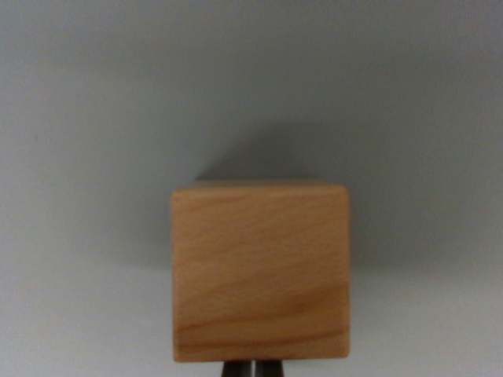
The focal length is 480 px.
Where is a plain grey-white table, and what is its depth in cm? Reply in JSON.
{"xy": [94, 93], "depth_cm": 15.5}
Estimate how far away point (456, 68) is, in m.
0.157
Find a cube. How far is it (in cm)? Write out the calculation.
Position in the image: (260, 272)
Edges: (172, 272), (349, 272)
Size in pixels = 349 - 172 = 177 px
Real size ~ 4.3 cm
Distance from the camera = focal length * real size / size in pixels = 480 * 4.3 / 177 = 11.7 cm
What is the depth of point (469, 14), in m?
0.155
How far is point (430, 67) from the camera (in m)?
0.157
